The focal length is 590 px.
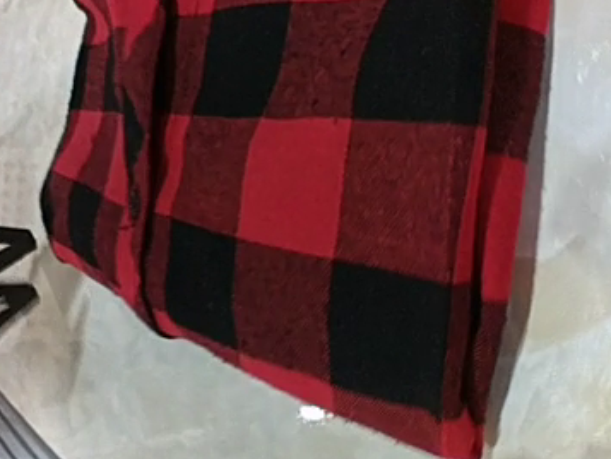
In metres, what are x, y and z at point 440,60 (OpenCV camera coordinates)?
(0.035, -0.043, 0.143)

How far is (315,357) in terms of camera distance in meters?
0.175

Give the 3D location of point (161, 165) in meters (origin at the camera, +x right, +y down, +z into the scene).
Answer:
(-0.057, -0.025, 0.228)

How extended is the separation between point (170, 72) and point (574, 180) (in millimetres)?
158

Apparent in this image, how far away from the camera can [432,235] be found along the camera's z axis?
0.481 feet

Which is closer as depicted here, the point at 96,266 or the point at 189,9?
the point at 189,9

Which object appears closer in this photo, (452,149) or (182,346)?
(452,149)

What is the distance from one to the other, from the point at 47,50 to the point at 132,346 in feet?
0.829

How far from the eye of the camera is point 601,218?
5.72 inches

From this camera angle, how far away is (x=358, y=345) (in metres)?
0.164

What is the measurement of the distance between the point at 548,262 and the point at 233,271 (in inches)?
3.97

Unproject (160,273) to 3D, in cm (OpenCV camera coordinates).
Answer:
(-5.7, 1.7, 22.6)

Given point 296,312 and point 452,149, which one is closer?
point 452,149

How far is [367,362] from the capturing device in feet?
0.534

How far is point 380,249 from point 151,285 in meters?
0.111

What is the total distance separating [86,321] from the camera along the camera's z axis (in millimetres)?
345

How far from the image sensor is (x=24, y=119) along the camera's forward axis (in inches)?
17.24

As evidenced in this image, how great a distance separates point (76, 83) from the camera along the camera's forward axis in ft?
1.047

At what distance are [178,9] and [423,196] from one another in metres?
0.136

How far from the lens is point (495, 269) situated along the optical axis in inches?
5.88

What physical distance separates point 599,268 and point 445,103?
6.2cm

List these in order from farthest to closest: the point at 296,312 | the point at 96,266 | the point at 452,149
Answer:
the point at 96,266
the point at 296,312
the point at 452,149

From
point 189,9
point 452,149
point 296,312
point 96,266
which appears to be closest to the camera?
point 452,149
